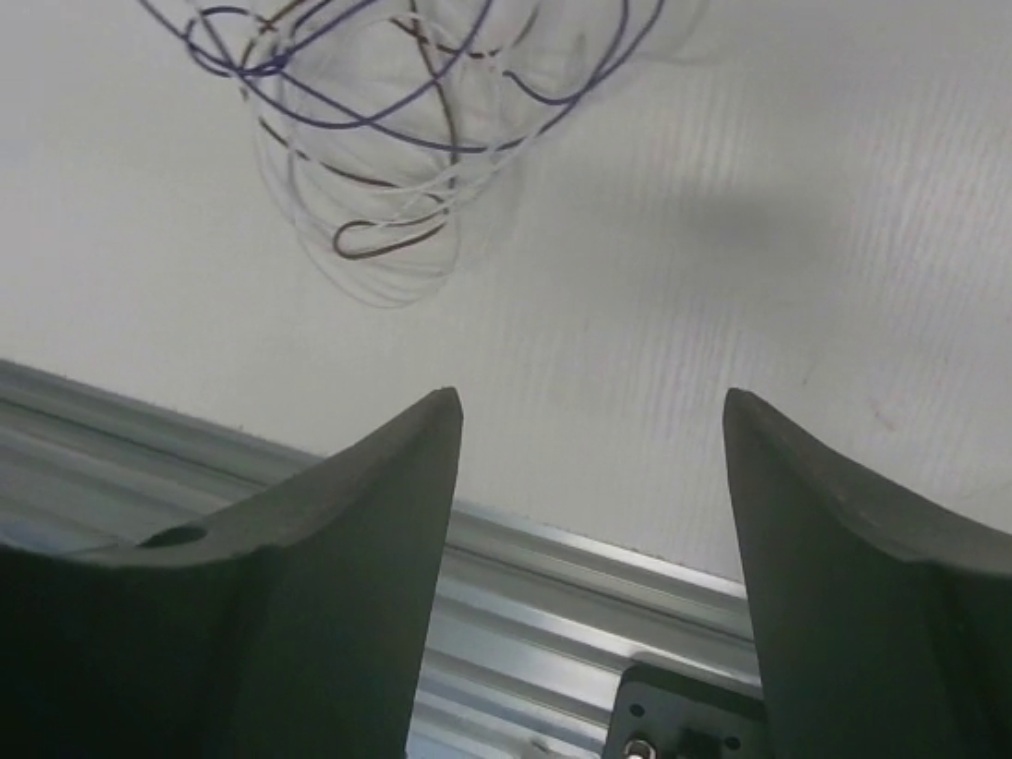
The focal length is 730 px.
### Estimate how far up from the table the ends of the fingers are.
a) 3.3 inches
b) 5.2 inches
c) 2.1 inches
b

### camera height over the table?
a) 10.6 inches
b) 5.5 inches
a

